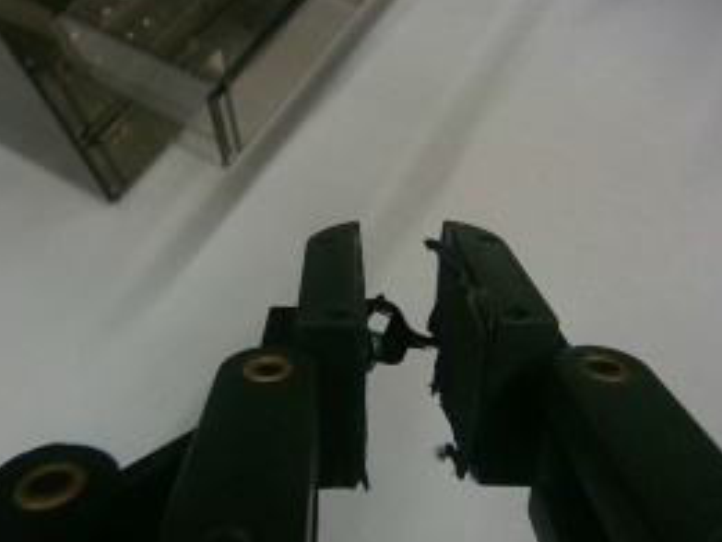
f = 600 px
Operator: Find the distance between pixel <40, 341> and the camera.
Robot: Around 0.223 m.
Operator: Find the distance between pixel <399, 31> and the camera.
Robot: Around 0.296 m.
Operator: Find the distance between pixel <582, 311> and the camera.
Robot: Around 0.227 m.
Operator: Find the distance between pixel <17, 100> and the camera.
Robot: Around 0.208 m.
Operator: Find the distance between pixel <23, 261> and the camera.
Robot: Around 0.239 m.
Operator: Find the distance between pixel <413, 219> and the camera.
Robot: Around 0.246 m.
